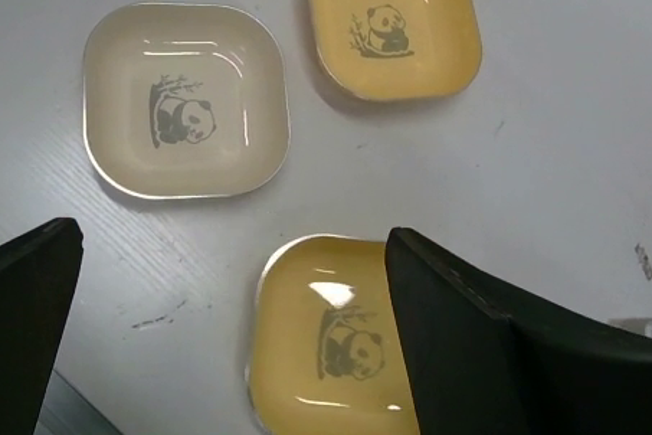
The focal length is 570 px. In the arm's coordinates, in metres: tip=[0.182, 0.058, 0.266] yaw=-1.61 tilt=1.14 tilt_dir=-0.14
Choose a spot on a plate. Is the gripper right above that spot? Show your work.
Plate: at (184, 79)
Spot straight below the gripper: (162, 282)
Gap right in the image ≈ 0.009 m
Gap up in the image ≈ 0.150 m
Image right, in the arm's axes = (cos(yaw), sin(yaw)) = (cos(-1.61), sin(-1.61)) = (-0.039, -0.999)
Image up, in the arm's axes = (-sin(yaw), cos(yaw)) = (0.999, -0.039)
Move = gap right * image right + gap up * image up = 0.009 * (-0.039, -0.999) + 0.150 * (0.999, -0.039) = (0.149, -0.015) m
New position = tip + move = (0.182, 0.058) + (0.149, -0.015) = (0.331, 0.043) m
Distance to move = sqrt(0.149^2 + (-0.015)^2) = 0.150 m
Lined up (within 0.02 m)? 0.150 >= 0.02, so no
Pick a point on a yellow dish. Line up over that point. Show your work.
Yellow dish: at (392, 7)
Spot straight below the gripper: (162, 282)
Gap right in the image ≈ 0.183 m
Gap up in the image ≈ 0.235 m
Image right, in the arm's axes = (cos(yaw), sin(yaw)) = (cos(-1.61), sin(-1.61)) = (-0.039, -0.999)
Image up, in the arm's axes = (-sin(yaw), cos(yaw)) = (0.999, -0.039)
Move = gap right * image right + gap up * image up = 0.183 * (-0.039, -0.999) + 0.235 * (0.999, -0.039) = (0.228, -0.192) m
New position = tip + move = (0.182, 0.058) + (0.228, -0.192) = (0.410, -0.134) m
Distance to move = sqrt(0.228^2 + (-0.192)^2) = 0.298 m
Lined up before the move (within 0.02 m)? 0.298 >= 0.02, so no
